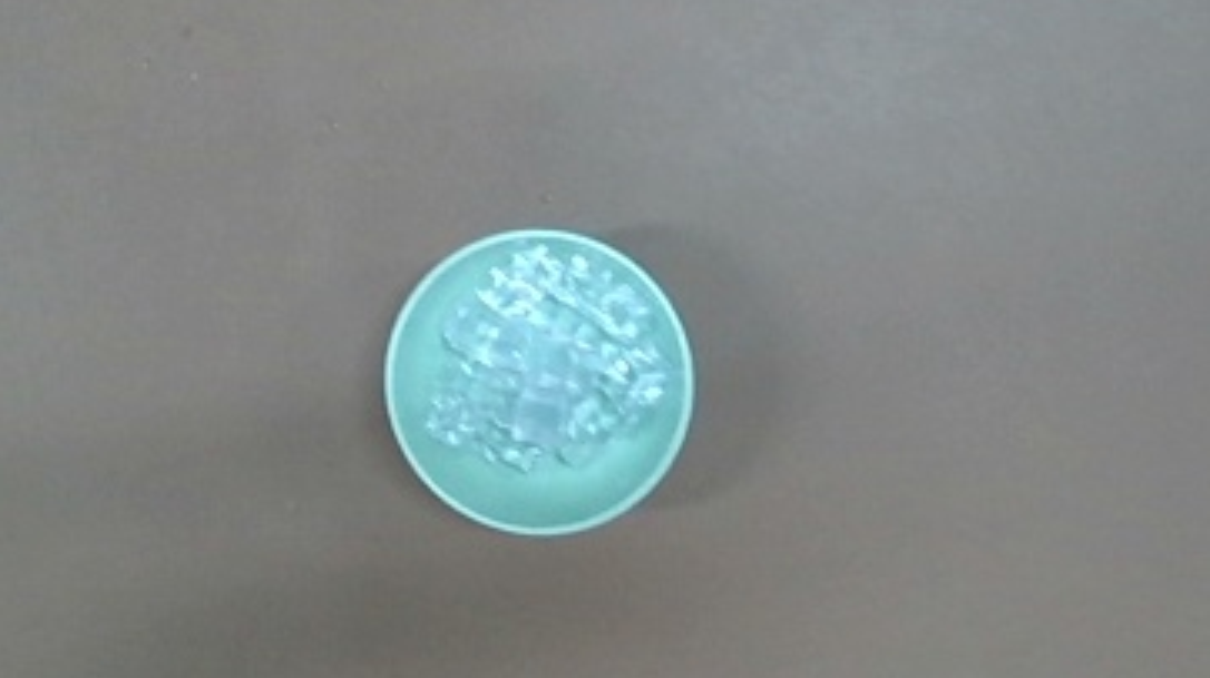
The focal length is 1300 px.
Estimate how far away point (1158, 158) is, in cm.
59.5
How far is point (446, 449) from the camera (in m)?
0.59
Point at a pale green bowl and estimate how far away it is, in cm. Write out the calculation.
Location: (539, 389)
Edges: (382, 384), (693, 384)
Span in the image = 693 - 382 = 311 px
Actual span ≈ 13.6 cm
Distance = focal length · actual span / span in the image = 1300 · 13.6 / 311 = 56.8 cm
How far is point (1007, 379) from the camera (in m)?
0.61
